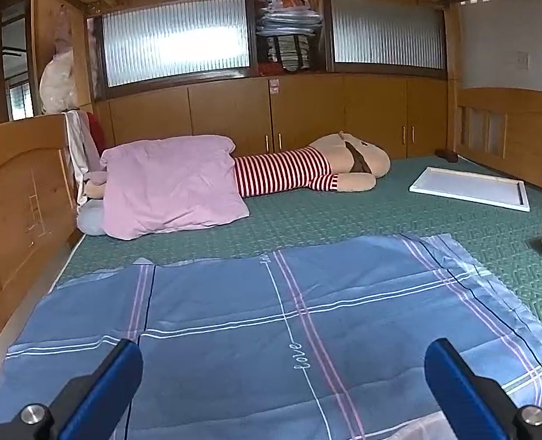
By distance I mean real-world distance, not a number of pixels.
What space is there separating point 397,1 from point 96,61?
5.103ft

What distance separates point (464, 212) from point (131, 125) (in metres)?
1.473

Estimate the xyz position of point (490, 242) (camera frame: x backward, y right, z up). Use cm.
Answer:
(-85.3, 62.8, -5.5)

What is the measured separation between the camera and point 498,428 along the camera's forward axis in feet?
0.190

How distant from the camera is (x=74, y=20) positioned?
4.003ft

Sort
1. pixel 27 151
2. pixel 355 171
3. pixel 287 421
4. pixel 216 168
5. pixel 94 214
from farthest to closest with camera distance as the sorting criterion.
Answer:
pixel 355 171 → pixel 216 168 → pixel 94 214 → pixel 27 151 → pixel 287 421

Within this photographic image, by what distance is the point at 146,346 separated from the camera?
58.9 cm

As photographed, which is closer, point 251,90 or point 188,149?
point 188,149

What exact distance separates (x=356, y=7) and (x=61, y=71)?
1.499m

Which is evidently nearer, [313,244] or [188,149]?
[313,244]

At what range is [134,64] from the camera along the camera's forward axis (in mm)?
1496

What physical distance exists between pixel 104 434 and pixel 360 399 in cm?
45.5

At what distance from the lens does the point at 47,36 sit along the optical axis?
1.359 meters

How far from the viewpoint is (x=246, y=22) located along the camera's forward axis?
5.022ft

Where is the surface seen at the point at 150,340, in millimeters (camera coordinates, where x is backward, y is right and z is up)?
(-605, -233, -227)

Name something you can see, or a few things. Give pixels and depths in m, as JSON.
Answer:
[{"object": "blue sheet", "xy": [274, 345], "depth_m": 0.579}, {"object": "green mattress", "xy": [466, 221], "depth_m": 1.002}, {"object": "striped plush toy", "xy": [313, 168], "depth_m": 1.387}, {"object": "pink pillow", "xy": [172, 187], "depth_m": 1.145}, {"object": "white board", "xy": [469, 187], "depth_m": 1.294}]

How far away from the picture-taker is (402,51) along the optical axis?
1.684 meters

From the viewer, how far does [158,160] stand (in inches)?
47.99
